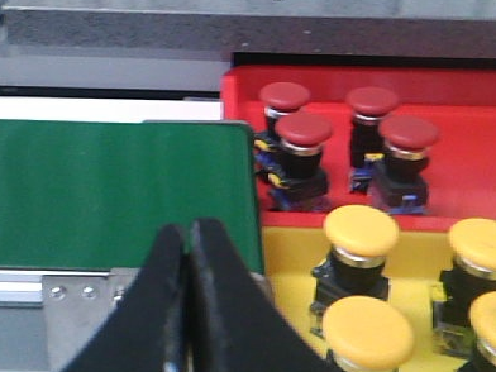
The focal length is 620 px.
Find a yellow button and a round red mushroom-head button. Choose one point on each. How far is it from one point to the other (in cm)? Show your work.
Yellow button: at (362, 229), depth ~ 32.2 cm
Round red mushroom-head button: at (410, 133), depth ~ 41.0 cm
Gap in the image plane ~ 7.2 cm
Depth gap = 41.0 - 32.2 = 8.8 cm
Straight-line distance = sqrt(gap in the image plane**2 + depth gap**2) = sqrt(7.2**2 + 8.8**2) = 11.4 cm
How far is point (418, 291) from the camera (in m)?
0.39
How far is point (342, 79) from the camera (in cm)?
60.4
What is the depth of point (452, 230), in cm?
32.9
